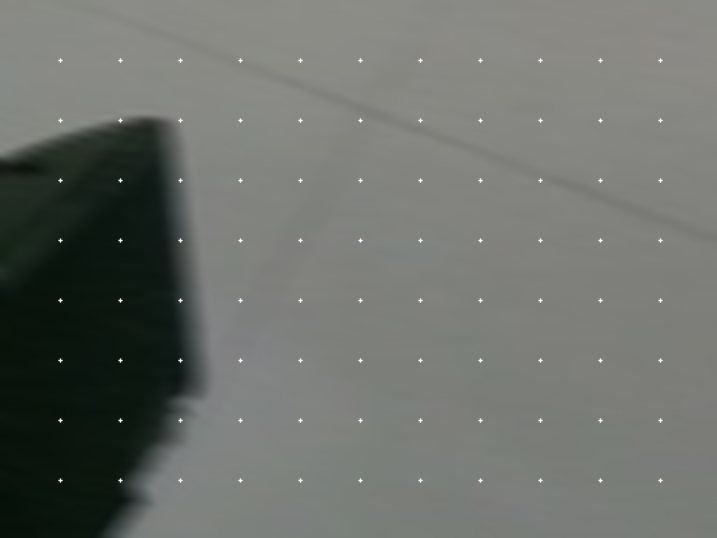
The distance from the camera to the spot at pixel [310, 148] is 22.1 cm.
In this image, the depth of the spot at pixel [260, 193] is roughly 22.0 cm.
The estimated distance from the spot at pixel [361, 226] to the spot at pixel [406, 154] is 1.5 cm.
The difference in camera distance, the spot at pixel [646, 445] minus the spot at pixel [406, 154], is -2.9 cm.
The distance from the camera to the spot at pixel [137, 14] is 24.2 cm.
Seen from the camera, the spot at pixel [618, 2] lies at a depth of 21.6 cm.
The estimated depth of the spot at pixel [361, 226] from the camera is 21.3 cm.
